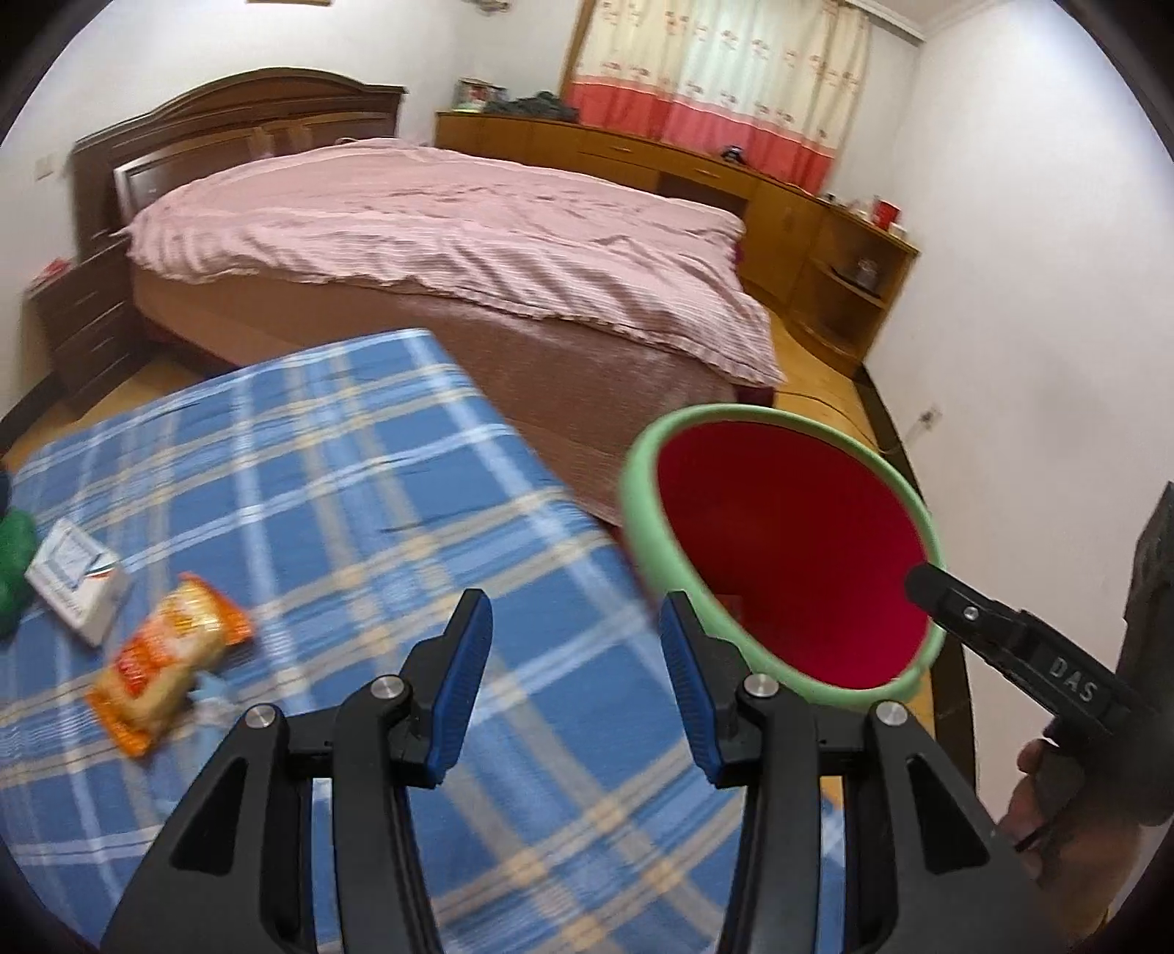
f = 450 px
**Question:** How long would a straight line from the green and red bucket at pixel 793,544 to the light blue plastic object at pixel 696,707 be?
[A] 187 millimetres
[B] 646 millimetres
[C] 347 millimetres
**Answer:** C

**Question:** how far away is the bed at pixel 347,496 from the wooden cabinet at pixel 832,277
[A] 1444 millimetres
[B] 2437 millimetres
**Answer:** B

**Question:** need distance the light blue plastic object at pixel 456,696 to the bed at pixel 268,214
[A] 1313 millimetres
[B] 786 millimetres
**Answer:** A

